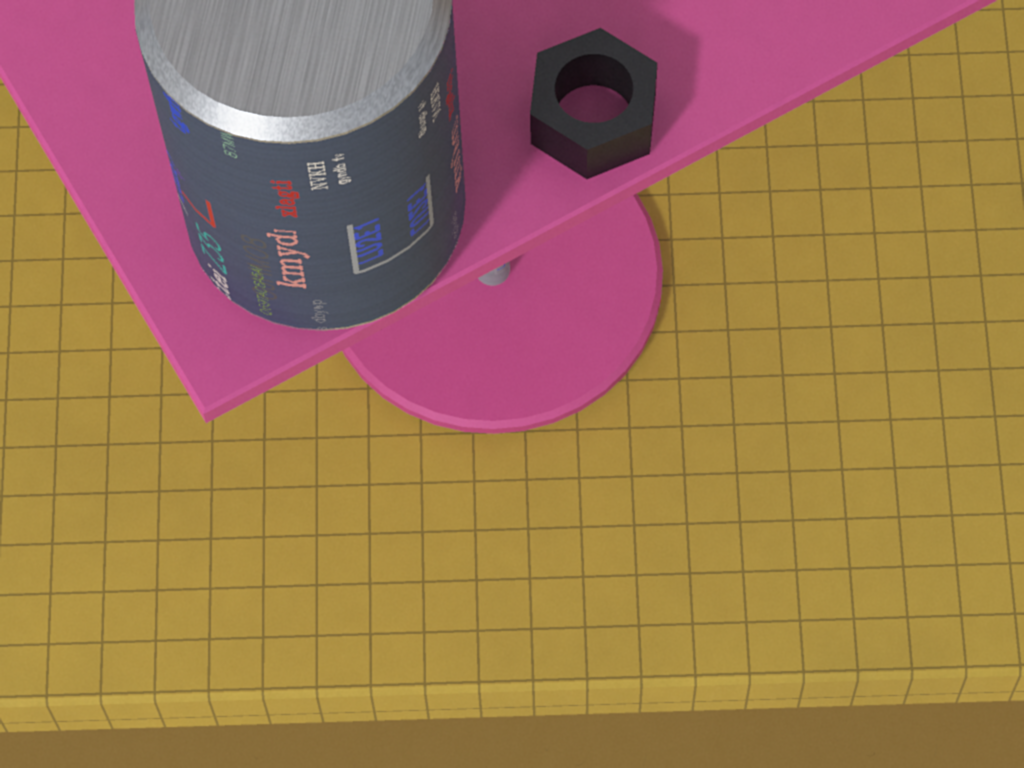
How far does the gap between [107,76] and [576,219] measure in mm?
134

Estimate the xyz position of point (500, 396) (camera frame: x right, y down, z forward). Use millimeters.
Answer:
(-4, 4, 981)

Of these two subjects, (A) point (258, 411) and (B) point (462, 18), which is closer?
(B) point (462, 18)

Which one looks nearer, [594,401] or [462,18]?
[462,18]

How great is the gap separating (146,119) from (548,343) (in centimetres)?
22.3

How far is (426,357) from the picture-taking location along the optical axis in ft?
3.238

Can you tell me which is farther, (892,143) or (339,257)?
(892,143)

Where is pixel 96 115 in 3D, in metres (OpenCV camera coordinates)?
(-0.112, -0.072, 0.804)

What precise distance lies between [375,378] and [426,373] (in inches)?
0.67

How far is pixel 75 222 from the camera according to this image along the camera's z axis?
101.8 centimetres

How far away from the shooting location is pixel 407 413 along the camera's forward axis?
98.5cm

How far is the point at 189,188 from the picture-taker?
0.729m

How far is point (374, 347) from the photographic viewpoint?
0.989 meters

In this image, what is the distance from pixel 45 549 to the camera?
0.970 m

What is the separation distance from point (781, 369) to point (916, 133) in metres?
0.102

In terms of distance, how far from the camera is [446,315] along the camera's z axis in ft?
3.258

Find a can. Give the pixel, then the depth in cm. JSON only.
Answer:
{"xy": [311, 148], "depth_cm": 68.3}

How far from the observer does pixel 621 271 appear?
999mm
